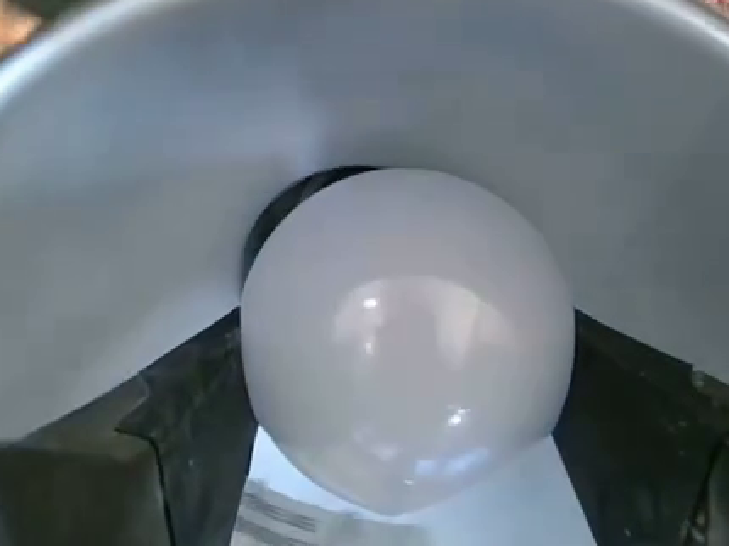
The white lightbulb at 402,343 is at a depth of 75 mm.
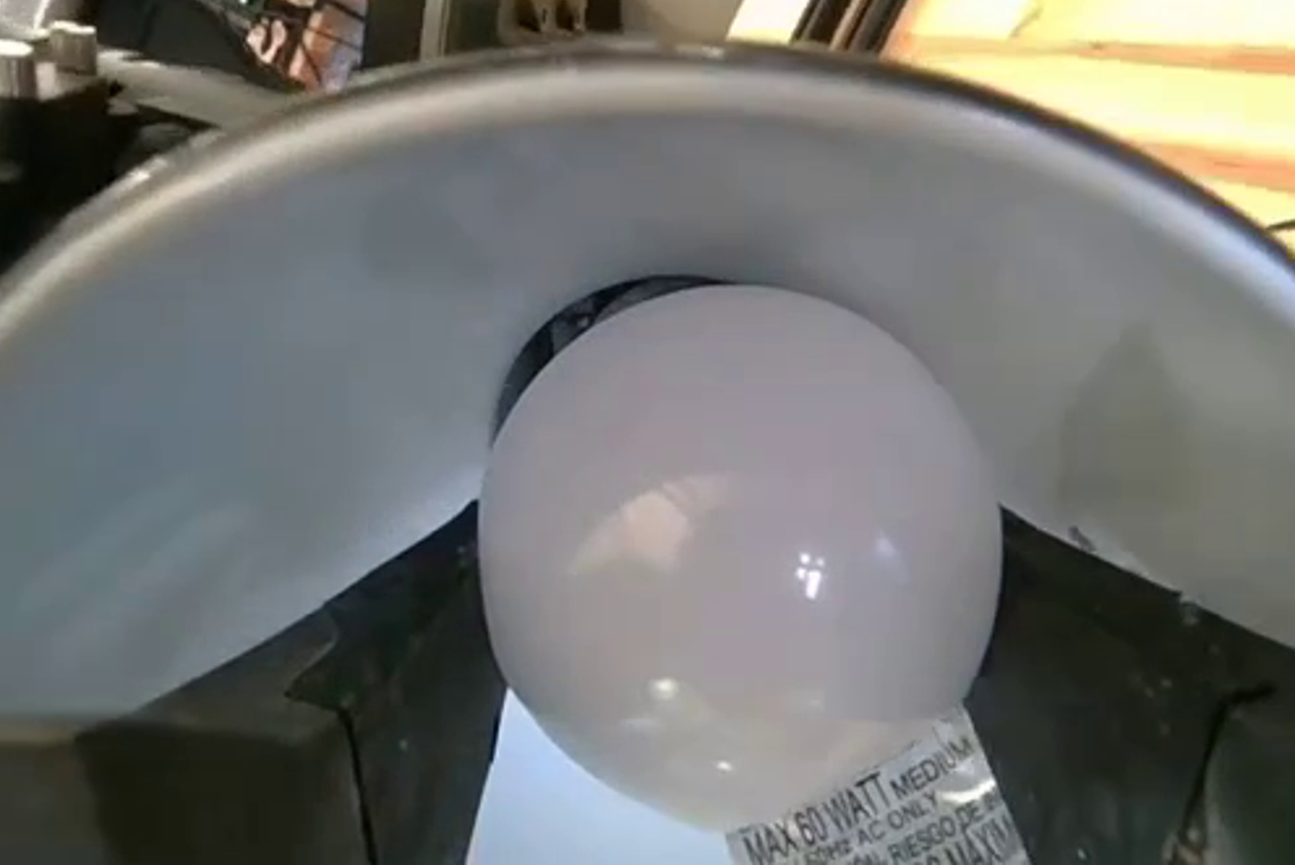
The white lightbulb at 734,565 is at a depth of 74 mm.
